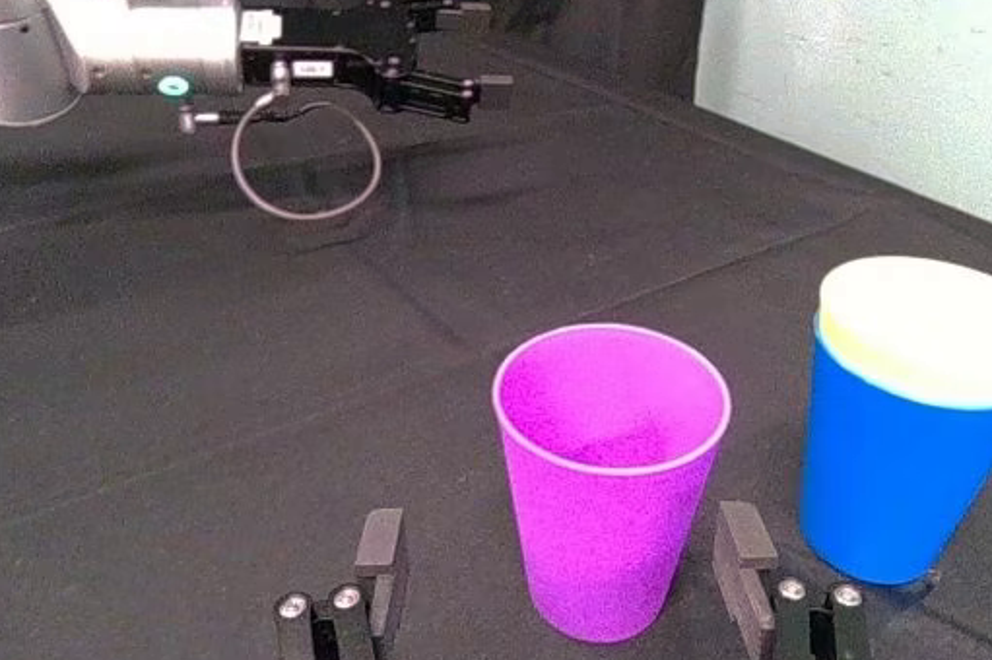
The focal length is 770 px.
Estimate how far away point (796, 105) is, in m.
0.909
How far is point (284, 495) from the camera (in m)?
0.285
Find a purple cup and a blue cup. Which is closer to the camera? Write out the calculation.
Purple cup: at (610, 408), depth: about 24.5 cm
Blue cup: at (895, 466), depth: about 21.7 cm
Depths: 21.7 < 24.5
Answer: blue cup
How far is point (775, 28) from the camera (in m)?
0.906
